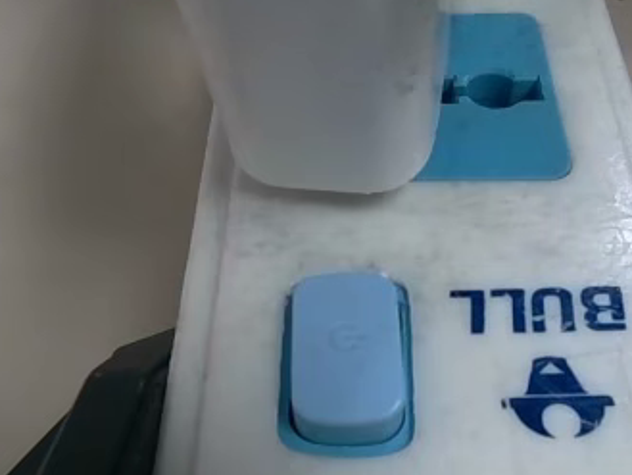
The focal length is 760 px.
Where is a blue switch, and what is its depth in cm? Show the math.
Location: (346, 362)
Opposite edges: (346, 272), (346, 454)
Size in the image = 454 - 272 = 182 px
Actual size ~ 1.9 cm
Depth = focal length * actual size / size in the image = 760 * 1.9 / 182 = 7.9 cm
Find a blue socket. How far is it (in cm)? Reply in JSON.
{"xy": [506, 100], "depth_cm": 10.4}
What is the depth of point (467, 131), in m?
0.095
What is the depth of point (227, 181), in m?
0.092
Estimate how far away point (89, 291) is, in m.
0.115
